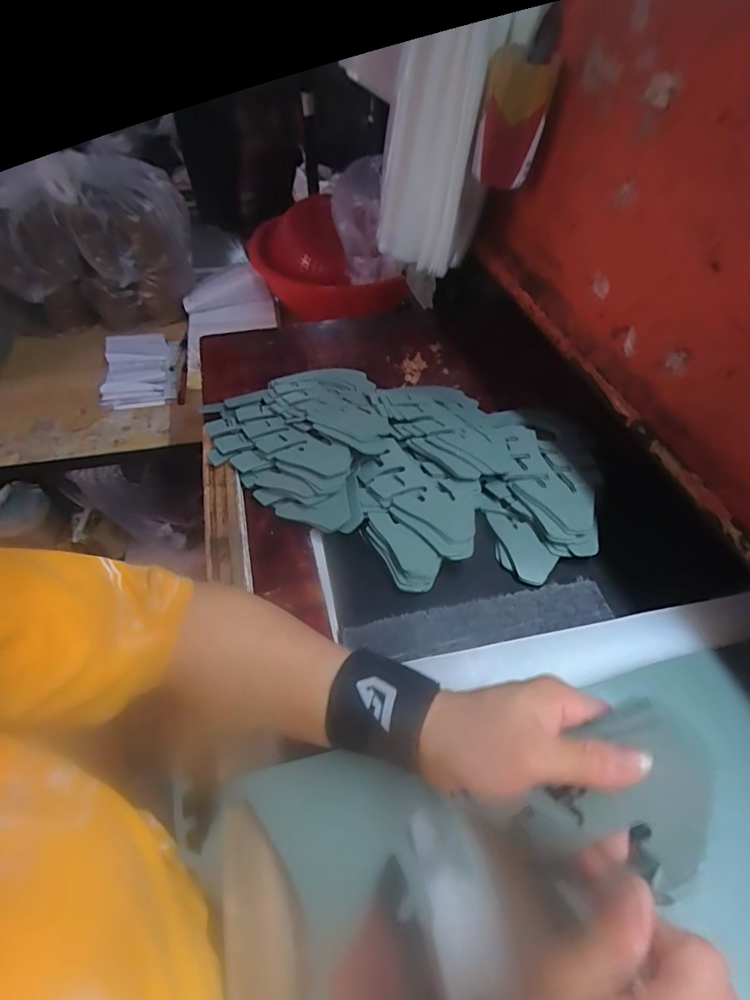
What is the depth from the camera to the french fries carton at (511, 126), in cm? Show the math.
Edge pixels: (520, 47), (487, 188)
Physical size across the line of sight ~ 14.5 cm
Size in the image = sqrt((520 - 487)**2 + (188 - 47)**2) = 145 px
Focal length ~ 480 px
Distance from the camera = focal length * physical size / size in the image = 480 * 14.5 / 145 = 48.0 cm
